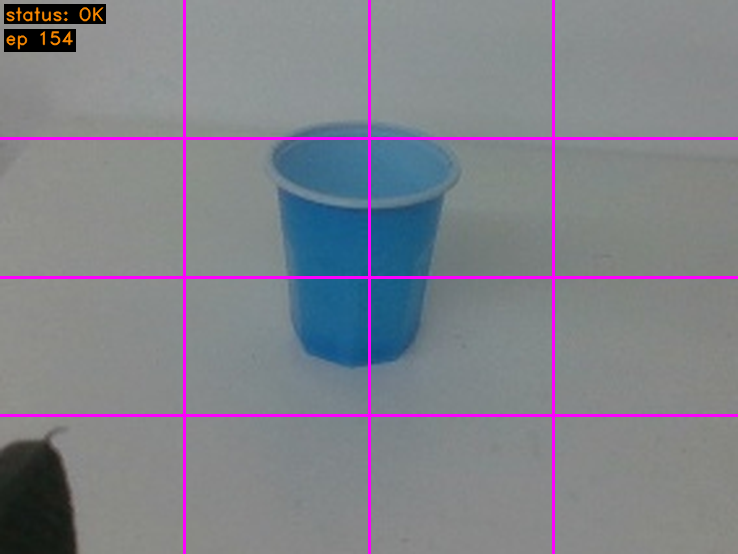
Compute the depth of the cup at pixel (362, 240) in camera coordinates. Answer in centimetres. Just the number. 42.0
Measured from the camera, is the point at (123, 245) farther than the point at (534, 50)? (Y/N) N
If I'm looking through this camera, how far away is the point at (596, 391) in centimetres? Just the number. 45.4
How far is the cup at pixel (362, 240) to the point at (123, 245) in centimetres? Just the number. 16.1
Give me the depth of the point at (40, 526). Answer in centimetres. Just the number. 11.1
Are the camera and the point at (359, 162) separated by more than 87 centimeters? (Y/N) N
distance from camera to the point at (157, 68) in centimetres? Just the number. 64.7
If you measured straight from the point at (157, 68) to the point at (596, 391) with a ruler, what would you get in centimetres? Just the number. 32.3
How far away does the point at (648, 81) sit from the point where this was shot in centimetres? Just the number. 62.9
